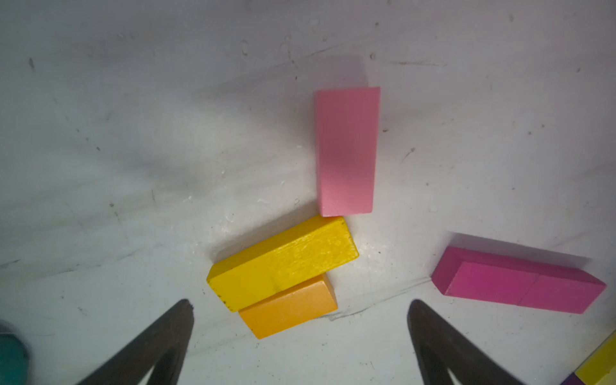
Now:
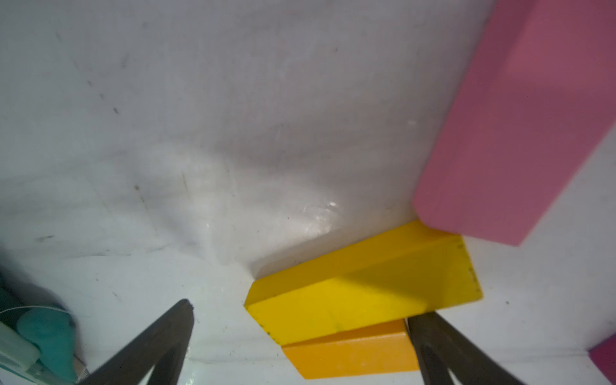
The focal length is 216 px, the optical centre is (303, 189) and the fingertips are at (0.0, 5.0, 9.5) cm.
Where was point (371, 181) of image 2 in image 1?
[283, 183]
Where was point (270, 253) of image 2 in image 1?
[222, 242]
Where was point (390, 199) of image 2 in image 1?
[297, 193]
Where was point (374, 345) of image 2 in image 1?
[301, 295]
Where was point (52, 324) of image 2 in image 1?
[8, 356]
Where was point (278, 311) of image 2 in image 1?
[231, 282]
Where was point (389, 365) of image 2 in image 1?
[317, 309]
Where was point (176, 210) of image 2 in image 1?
[146, 219]
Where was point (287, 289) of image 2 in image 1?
[236, 263]
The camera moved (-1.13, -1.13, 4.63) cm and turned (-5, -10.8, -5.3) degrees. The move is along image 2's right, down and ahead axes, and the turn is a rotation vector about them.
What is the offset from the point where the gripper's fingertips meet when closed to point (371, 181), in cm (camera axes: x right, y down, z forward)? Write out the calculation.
Same point in image 1: (283, 183)
Lens distortion: small
Corrected for the turn = (283, 183) rotated by (5, 10.8, 5.3) degrees = (325, 164)
Disparity in x = 325 - 371 = -46 px
Pixels from centre = 325 - 303 = 22 px
Depth = (focal length * move right - pixels from centre * move ahead) / disparity = (216 * (-1.13) - 22 * 4.63) / (-46) = (-244.08 - 101.86) / (-46) = -345.94 / (-46) = 7.5 cm
Right of the camera = (x - centre x) * depth / focal length = (371 - 303) * 7.5 / 216 = 2.4 cm
Down from the camera = (y - centre y) * depth / focal length = (181 - 189) * 7.5 / 216 = -0.3 cm
Offset = (right, down, depth) - fingertips = (2.4, -0.3, 7.5) - (0.0, 5.0, 9.5) = (2.4, -5.3, -2.0) cm
Is that point where the fingertips would close? no
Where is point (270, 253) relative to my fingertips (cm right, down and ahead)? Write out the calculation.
Same point in image 1: (222, 242)
Lens distortion: small
Corrected for the turn = (222, 242) rotated by (5, 10.8, 5.3) degrees = (263, 215)
Disparity in y = 215 - 253 = -38 px
Pixels from centre = 215 - 189 = 26 px
Depth = (focal length * move down - pixels from centre * move ahead) / disparity = (216 * (-1.13) - 26 * 4.63) / (-38) = (-244.08 - 120.38) / (-38) = -364.46 / (-38) = 9.6 cm
Right of the camera ≈ -1.4 cm
Down from the camera ≈ 2.6 cm
Offset = (right, down, depth) - fingertips = (-1.4, 2.6, 9.6) - (0.0, 5.0, 9.5) = (-1.4, -2.4, 0.1) cm
Is that point where the fingertips would close? no
